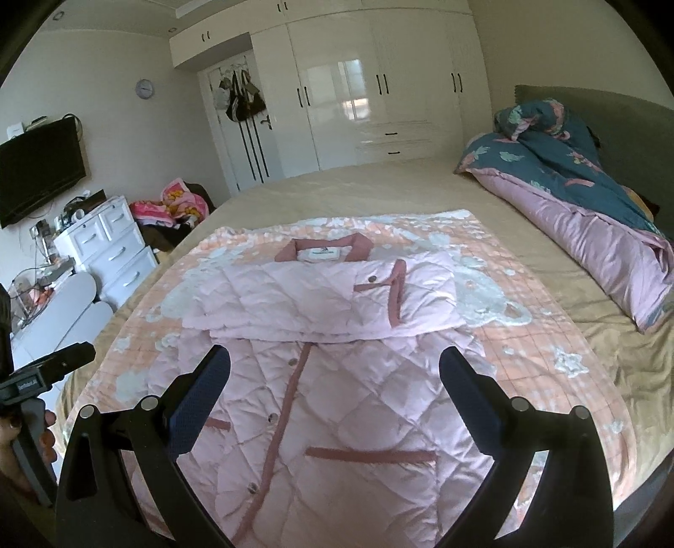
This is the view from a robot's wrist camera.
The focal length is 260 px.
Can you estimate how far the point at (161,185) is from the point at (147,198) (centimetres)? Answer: 26.2
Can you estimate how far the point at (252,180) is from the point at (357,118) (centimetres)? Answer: 168.6
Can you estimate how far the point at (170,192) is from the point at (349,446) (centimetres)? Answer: 256.2
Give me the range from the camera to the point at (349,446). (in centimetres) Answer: 24.4
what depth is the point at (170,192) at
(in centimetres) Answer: 200.2
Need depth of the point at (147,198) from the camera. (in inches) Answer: 71.3
